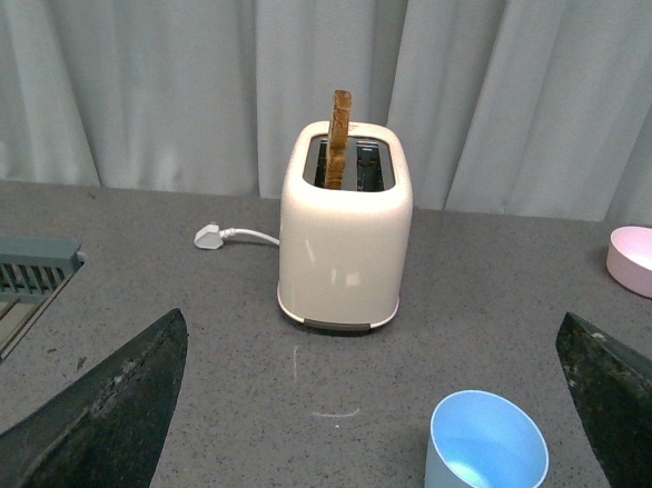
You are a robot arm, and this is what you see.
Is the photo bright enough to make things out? Yes, it's evenly lit and clear
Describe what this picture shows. A cream toaster with a slice of bread sticking out of it stands on a grey speckled surface, with a light blue cup in front, a pink object at the right, a grey-green slatted object at the left and a pale curtain behind.
how far is the plug at [209, 237] from the point at [584, 57] in real life
(Unit: metres) Approximately 0.552 m
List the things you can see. Toaster, bread slice, plug and cord, blue cup, pink object, grey-green slatted object, curtain, dark gripper fingers
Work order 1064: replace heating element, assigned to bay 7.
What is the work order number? 1064
What's the z-distance of the plug at [209, 237] from the camera? (Unit: metres) Approximately 0.596 m
Determine whether the point at [507, 458] or the point at [19, 38] is closer to the camera. The point at [507, 458]
